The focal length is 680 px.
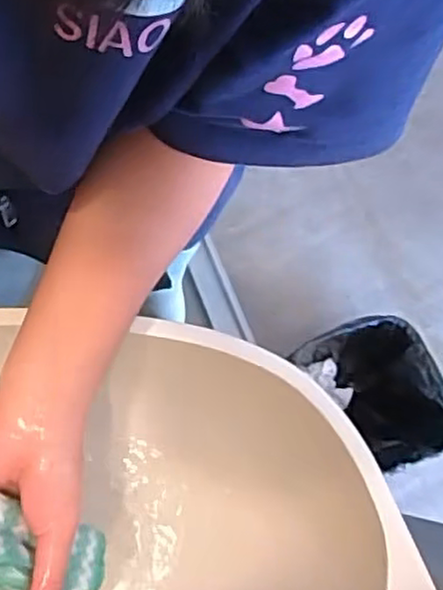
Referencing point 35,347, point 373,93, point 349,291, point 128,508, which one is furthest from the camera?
point 349,291

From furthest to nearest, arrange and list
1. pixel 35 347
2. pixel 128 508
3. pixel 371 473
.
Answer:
pixel 128 508
pixel 371 473
pixel 35 347

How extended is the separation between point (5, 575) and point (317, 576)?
0.205 meters

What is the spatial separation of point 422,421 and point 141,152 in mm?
895

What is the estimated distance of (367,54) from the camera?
0.275 metres

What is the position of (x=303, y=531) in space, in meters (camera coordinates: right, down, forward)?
(0.051, 0.153, 0.483)

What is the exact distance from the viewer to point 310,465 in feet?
1.619

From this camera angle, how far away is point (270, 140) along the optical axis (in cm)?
33.5

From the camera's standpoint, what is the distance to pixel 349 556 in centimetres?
45.3

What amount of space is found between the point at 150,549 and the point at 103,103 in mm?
388

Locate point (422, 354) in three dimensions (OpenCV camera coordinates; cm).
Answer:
(30.3, 8.6, 112.8)

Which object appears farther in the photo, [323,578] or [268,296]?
[268,296]

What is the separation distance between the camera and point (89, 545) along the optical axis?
0.408 m

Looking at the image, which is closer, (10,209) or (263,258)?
(10,209)

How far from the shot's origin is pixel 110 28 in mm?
223

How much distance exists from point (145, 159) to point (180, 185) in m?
0.023

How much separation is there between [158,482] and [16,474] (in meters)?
0.203

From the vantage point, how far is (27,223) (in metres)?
0.465

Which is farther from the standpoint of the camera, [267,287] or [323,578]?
[267,287]

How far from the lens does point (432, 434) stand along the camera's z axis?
1115 mm

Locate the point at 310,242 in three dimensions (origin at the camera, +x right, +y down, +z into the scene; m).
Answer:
(0.180, -0.115, 1.460)

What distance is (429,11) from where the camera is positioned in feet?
0.880

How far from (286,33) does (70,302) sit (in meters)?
0.190
